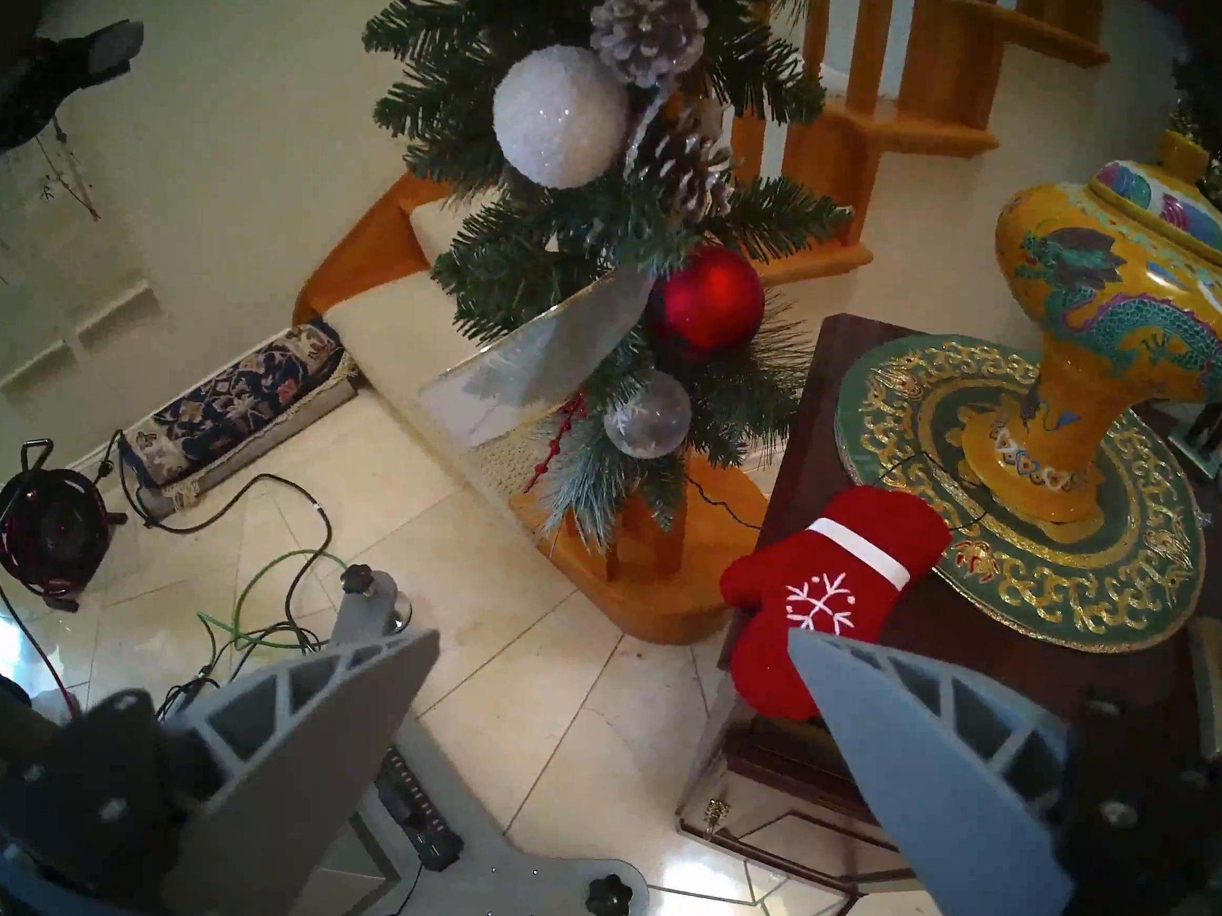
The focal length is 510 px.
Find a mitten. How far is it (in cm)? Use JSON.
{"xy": [835, 577], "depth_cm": 22.5}
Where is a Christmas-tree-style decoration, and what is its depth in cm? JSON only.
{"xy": [517, 81], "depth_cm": 21.6}
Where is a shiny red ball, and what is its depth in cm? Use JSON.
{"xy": [709, 302], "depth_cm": 32.2}
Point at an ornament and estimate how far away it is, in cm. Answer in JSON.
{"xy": [559, 106], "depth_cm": 21.4}
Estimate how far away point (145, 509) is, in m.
1.154
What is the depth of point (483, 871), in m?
0.646
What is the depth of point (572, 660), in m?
0.935
